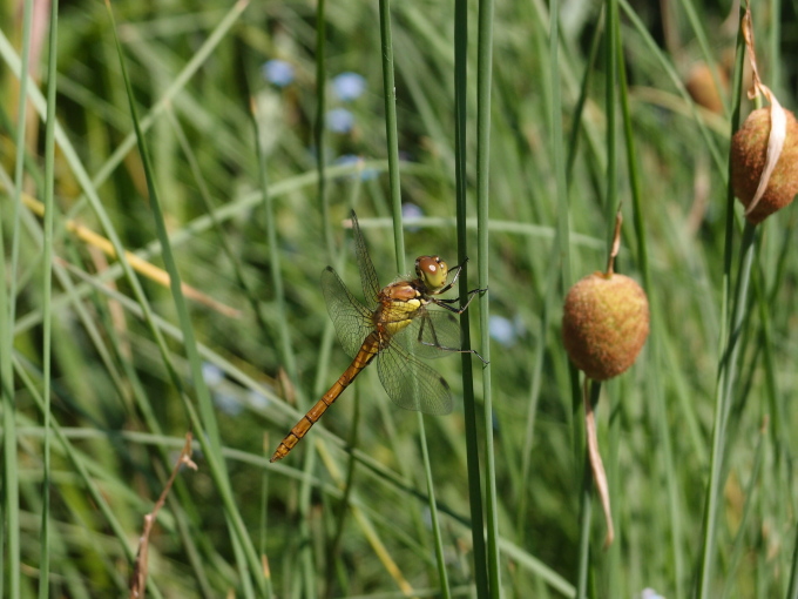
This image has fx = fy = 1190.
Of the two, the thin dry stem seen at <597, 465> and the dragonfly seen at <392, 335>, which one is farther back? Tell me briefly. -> The dragonfly is the farther one.
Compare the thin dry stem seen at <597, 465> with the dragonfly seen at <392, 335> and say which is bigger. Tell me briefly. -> That's the dragonfly.
